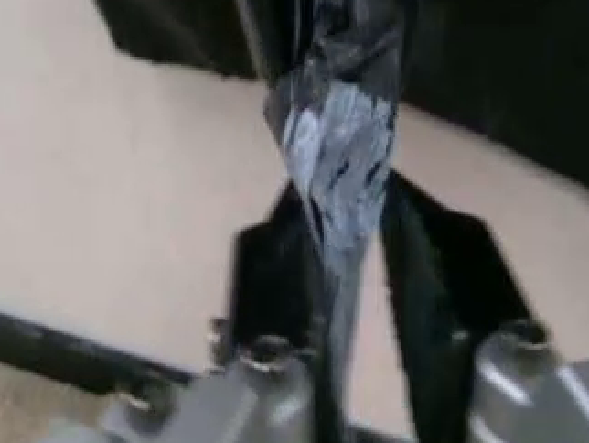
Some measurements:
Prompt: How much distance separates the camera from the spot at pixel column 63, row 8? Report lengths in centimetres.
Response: ~40.3 cm

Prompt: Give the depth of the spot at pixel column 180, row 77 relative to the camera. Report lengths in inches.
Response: ~15.7 in

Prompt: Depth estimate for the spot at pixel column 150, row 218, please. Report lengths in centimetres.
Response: ~46.9 cm

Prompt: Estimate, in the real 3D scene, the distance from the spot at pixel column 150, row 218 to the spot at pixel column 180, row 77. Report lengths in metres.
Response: ~0.107 m

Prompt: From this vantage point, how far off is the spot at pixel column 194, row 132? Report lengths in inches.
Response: ~16.3 in

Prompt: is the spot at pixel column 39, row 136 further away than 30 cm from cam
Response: yes

